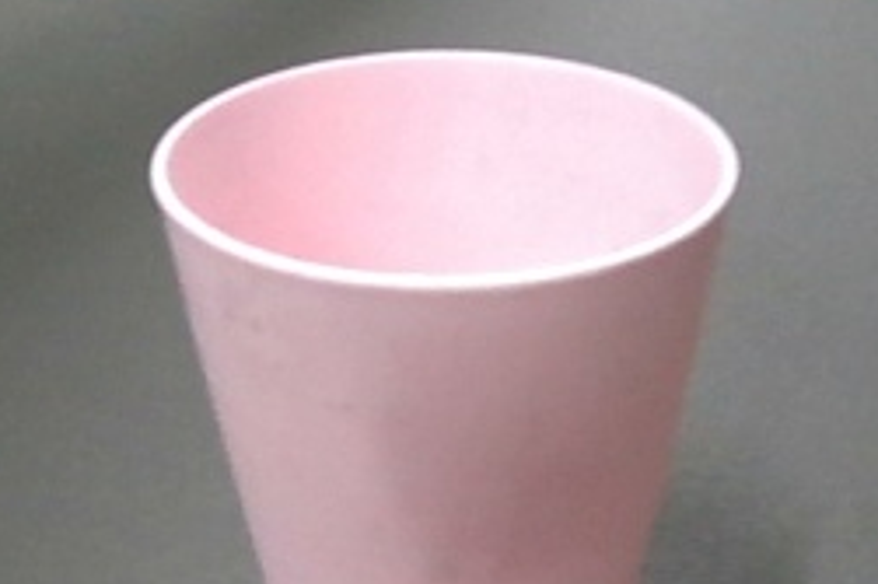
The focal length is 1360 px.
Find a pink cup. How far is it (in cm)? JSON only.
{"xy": [404, 414], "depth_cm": 15.9}
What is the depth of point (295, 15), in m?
0.486
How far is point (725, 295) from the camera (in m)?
0.315
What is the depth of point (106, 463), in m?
0.257
